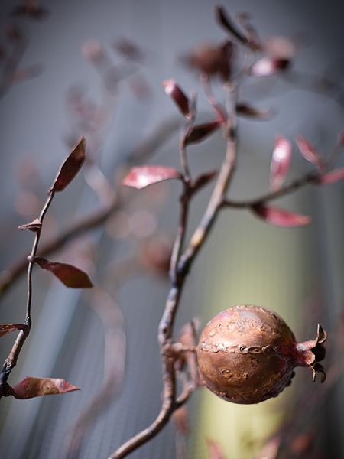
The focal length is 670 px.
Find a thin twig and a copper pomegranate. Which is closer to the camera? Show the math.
Thin twig: pixel (180, 281), depth ~ 53.8 cm
Copper pomegranate: pixel (254, 354), depth ~ 45.7 cm
Depths: 45.7 < 53.8
Closer to the camera: copper pomegranate
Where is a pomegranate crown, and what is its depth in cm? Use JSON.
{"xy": [313, 353], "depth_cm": 45.9}
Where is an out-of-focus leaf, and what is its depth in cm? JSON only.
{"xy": [41, 387], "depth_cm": 44.8}
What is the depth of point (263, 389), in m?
0.461
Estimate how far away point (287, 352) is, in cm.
46.4
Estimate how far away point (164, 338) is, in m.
0.511
